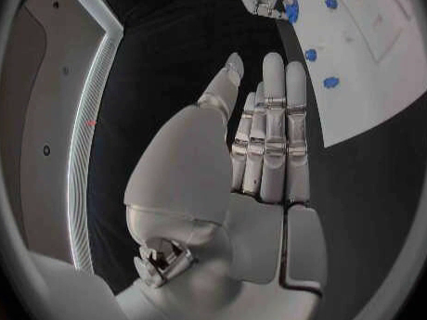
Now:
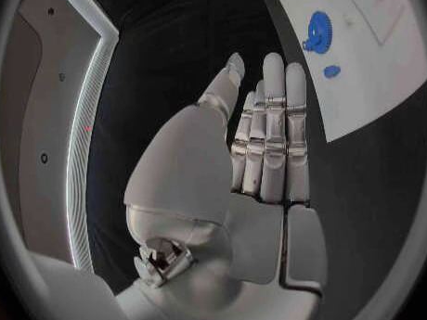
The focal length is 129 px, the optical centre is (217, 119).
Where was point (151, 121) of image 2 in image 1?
[154, 120]
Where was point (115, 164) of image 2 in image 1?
[117, 160]
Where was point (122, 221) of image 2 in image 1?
[122, 219]
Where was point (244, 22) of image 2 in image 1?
[248, 25]
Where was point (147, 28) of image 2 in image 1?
[151, 26]
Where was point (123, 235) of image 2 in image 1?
[124, 233]
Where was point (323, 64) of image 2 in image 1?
[323, 75]
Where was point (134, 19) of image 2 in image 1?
[138, 17]
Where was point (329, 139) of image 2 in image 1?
[327, 144]
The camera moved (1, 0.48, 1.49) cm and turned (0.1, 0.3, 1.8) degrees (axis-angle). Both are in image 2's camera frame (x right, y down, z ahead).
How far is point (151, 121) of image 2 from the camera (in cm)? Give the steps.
Match in image 1: (154, 120)
Lens distortion: too large to triangulate
Depth ≈ 80.3 cm
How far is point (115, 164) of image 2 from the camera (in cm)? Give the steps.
Match in image 1: (117, 160)
Lens distortion: too large to triangulate
Depth ≈ 74.4 cm
